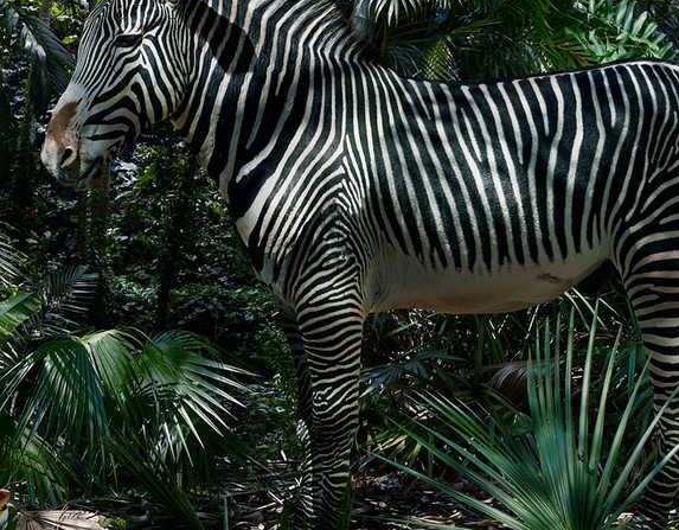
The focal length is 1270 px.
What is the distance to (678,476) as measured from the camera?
477 centimetres

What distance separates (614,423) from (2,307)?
9.51 ft

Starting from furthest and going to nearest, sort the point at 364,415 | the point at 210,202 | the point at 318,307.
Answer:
the point at 210,202 > the point at 364,415 > the point at 318,307

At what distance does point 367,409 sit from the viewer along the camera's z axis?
6919mm

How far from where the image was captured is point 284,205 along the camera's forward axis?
4767 mm

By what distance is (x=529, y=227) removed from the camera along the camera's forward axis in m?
4.85

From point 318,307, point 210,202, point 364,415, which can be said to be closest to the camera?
point 318,307

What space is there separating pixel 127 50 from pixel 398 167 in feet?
3.65

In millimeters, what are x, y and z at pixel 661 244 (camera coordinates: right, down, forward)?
(1190, -74, 4642)

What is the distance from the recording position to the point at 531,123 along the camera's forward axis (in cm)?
492

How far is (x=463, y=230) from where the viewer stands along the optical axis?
488 cm

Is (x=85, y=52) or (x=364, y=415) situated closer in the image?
(x=85, y=52)

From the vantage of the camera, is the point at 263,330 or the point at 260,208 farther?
the point at 263,330

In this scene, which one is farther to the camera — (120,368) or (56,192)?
(56,192)

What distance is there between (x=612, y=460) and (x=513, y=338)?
13.0 ft

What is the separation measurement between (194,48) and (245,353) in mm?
4415

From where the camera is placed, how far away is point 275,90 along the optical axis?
16.2 ft

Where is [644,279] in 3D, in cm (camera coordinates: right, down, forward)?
(113, 5, 468)

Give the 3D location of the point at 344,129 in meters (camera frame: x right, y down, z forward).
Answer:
(0.02, -0.52, 4.90)

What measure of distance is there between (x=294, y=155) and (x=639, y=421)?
2.13 m

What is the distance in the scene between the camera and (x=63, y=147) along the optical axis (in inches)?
187

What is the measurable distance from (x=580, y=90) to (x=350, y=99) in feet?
2.96

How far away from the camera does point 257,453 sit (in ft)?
21.7
